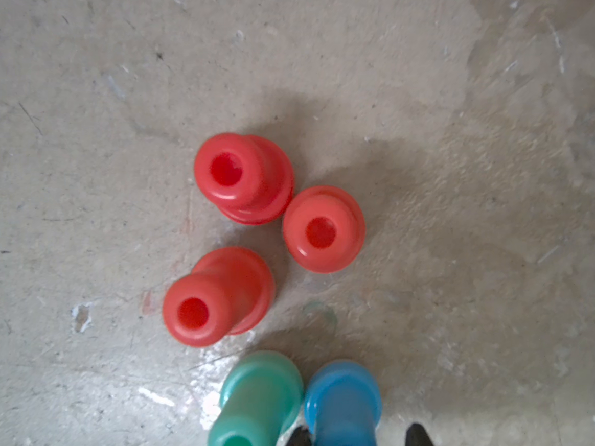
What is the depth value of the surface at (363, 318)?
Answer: 12.0 cm
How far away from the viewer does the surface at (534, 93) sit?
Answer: 11.3 cm
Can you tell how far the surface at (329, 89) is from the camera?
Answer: 12.1 cm
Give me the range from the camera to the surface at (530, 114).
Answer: 11.3 cm
